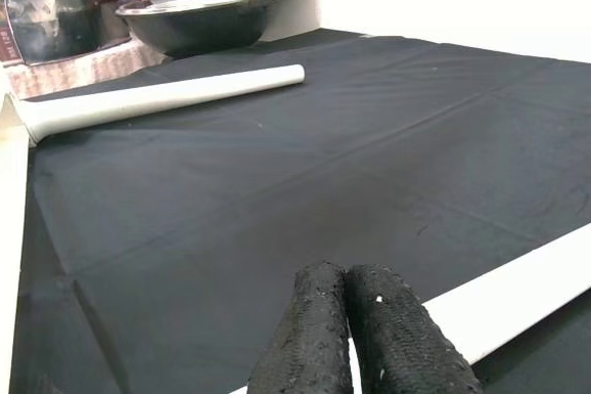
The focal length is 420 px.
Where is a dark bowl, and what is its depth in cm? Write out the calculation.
Position in the image: (182, 27)
Edge pixels: (131, 28), (265, 26)
Size in the image = sqrt((265 - 131)^2 + (28 - 26)^2) = 134 px
Actual size ≈ 27.9 cm
Distance = focal length * actual size / size in the image = 420 * 27.9 / 134 = 87.4 cm
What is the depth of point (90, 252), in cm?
31.0
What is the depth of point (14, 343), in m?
0.238
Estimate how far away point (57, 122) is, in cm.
50.9
